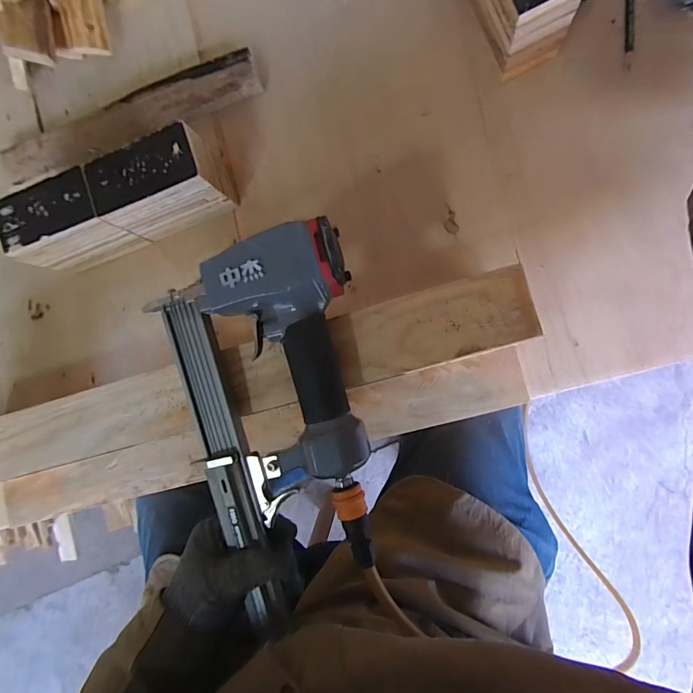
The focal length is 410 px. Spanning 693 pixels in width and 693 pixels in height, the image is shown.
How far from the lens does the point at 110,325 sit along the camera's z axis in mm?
516

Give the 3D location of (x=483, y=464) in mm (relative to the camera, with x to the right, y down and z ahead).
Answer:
(171, 148, 501)

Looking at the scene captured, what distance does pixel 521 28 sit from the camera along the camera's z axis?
37.0cm

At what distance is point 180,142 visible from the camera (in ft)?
1.357

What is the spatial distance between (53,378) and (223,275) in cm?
36.7

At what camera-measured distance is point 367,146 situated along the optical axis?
464 millimetres

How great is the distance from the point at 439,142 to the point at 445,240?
0.108 meters

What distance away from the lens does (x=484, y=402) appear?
0.423 m

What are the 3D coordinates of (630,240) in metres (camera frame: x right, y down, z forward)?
(0.294, -0.110, 0.418)

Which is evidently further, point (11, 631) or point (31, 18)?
point (11, 631)

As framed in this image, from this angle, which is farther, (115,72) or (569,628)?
(569,628)

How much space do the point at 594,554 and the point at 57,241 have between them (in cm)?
117.3

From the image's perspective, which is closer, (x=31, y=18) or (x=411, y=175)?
(x=411, y=175)

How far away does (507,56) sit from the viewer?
1.312 ft

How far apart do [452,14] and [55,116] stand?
1.658ft

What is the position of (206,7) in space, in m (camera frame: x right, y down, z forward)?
(-0.164, -0.400, 0.504)

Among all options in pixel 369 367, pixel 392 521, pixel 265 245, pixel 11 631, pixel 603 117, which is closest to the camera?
pixel 265 245

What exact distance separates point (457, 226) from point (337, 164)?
0.497 ft

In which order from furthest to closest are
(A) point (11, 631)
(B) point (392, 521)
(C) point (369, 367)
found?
(A) point (11, 631) → (B) point (392, 521) → (C) point (369, 367)

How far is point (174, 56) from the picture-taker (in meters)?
0.527

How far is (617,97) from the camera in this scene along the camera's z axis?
1.357 ft

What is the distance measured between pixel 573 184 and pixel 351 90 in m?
0.263

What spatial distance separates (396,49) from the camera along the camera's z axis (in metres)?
0.467
